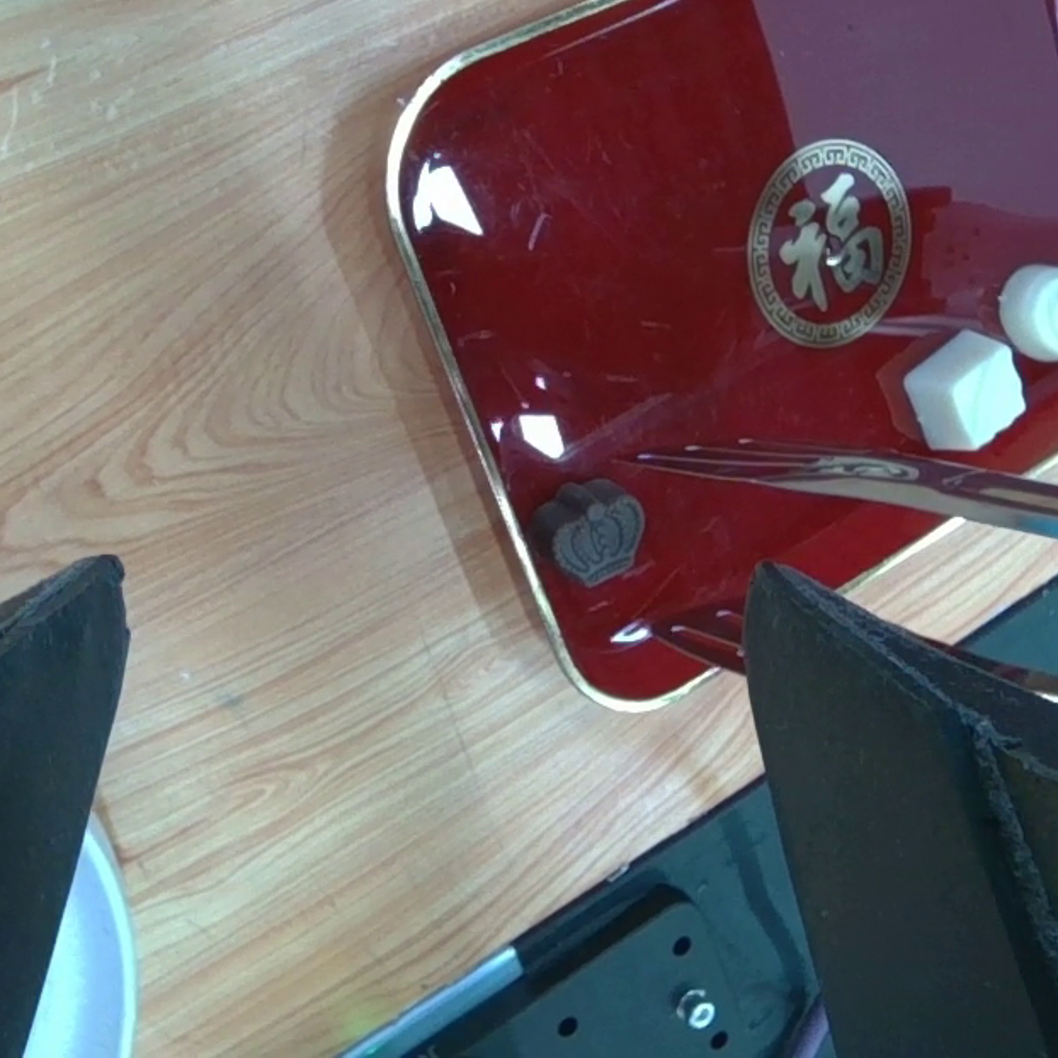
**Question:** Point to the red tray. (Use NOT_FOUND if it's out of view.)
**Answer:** (665, 142)

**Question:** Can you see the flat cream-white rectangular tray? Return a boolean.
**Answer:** False

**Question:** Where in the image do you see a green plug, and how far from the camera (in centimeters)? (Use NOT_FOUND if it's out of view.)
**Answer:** NOT_FOUND

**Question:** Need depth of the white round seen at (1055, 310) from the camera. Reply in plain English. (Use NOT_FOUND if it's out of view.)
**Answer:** The camera sees the white round seen at (1055, 310) at a depth of 31.7 cm.

